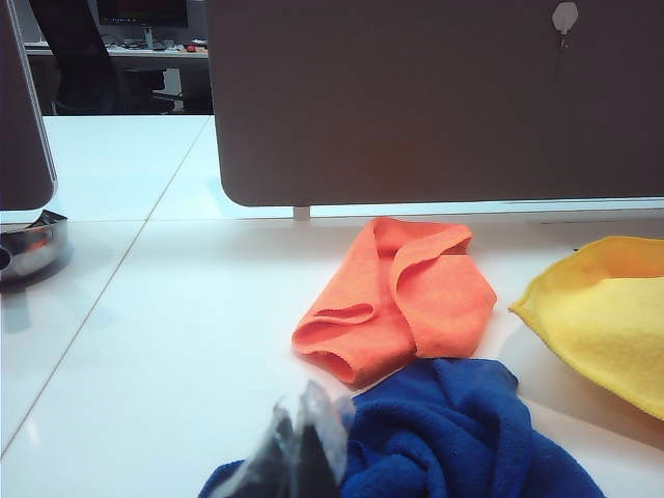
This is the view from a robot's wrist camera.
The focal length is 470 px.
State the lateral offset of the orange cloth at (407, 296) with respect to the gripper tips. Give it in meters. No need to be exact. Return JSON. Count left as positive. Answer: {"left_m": -0.07}
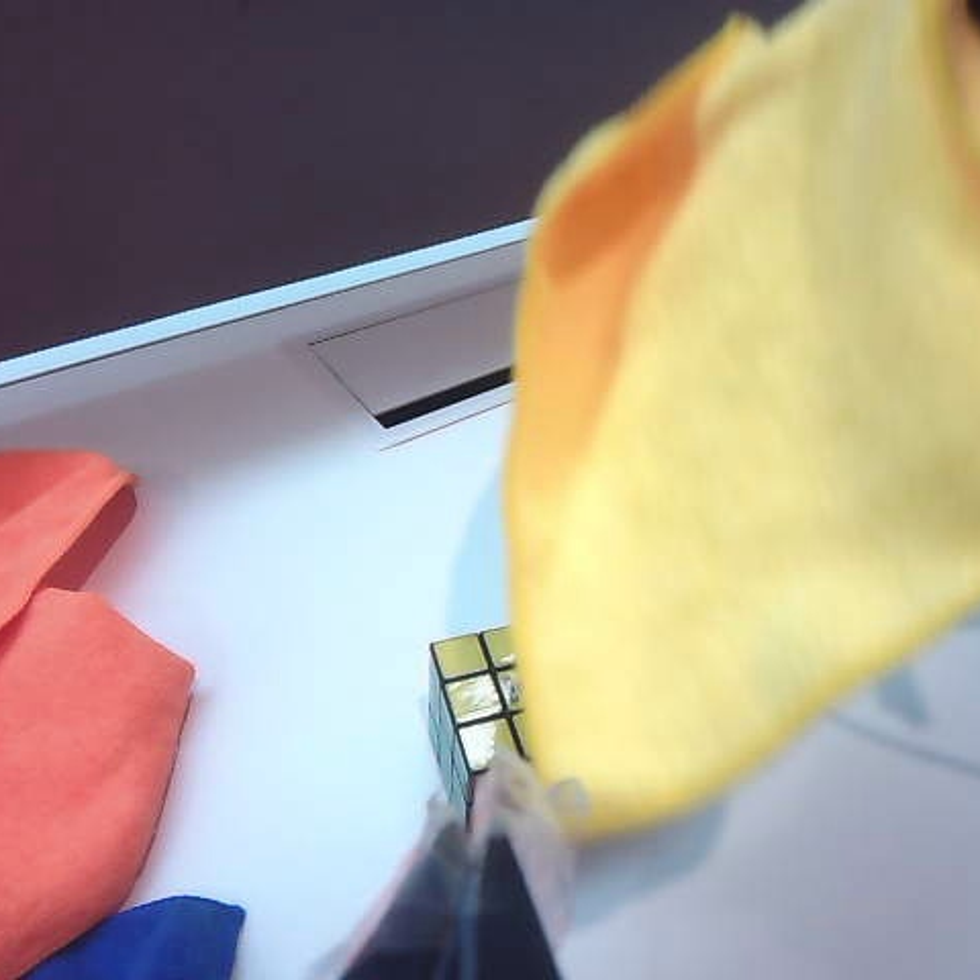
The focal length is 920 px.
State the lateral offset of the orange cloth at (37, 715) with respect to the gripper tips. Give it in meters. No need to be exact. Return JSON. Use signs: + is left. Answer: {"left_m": 0.18}
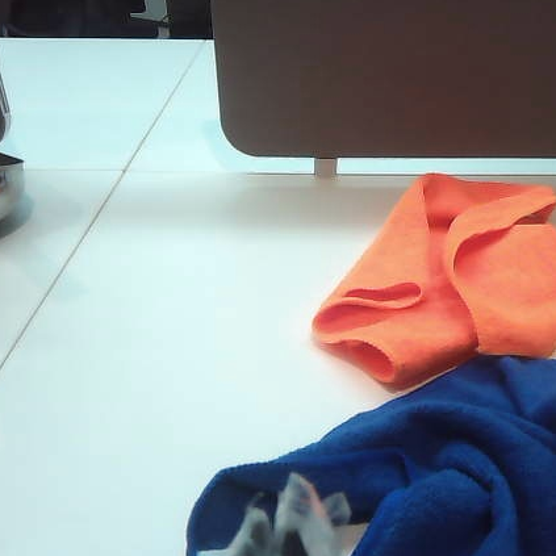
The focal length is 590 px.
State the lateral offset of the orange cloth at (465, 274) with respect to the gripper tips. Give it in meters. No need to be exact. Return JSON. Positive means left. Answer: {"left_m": -0.10}
